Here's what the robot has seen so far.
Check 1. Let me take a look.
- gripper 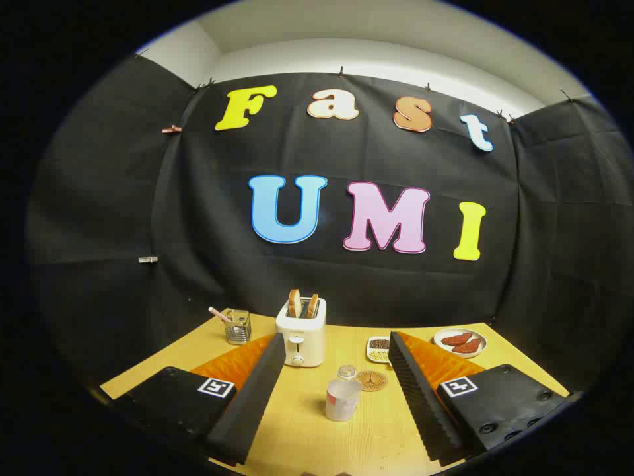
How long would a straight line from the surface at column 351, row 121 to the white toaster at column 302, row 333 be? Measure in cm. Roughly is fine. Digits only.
94
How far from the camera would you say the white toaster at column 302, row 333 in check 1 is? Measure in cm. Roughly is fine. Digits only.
46
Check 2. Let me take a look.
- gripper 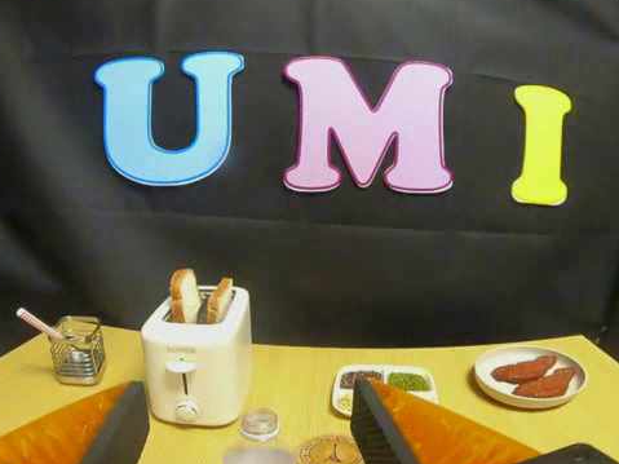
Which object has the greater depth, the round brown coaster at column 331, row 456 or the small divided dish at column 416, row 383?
small divided dish
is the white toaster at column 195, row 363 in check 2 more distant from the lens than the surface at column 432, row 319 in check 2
no
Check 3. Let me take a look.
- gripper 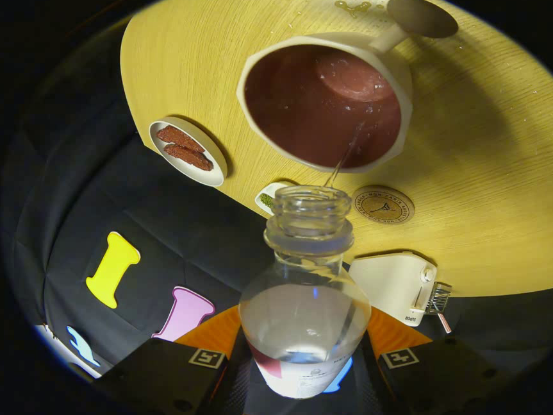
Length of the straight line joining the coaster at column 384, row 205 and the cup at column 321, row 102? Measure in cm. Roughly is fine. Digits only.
19
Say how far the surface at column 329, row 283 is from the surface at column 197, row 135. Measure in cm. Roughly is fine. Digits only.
31
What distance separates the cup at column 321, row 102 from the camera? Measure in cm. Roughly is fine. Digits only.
13
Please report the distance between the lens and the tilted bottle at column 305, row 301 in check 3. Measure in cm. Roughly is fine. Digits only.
8
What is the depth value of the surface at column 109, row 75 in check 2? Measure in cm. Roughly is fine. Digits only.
75
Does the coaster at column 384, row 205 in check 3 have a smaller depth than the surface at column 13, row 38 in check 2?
yes
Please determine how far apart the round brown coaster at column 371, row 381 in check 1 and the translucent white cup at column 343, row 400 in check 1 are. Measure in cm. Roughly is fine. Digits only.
21
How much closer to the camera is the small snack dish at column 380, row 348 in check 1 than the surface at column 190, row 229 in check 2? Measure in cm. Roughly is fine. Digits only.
26
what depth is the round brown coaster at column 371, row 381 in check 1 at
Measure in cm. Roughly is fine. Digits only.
40
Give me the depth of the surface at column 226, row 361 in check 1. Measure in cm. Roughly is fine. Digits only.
10
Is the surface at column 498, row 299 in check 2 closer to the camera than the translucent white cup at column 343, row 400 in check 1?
no
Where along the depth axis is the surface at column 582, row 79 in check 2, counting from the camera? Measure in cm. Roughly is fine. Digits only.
85
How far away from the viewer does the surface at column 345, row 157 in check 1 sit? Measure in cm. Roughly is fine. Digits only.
83
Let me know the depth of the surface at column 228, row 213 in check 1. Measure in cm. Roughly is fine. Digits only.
83
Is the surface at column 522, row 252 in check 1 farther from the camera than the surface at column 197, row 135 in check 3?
yes
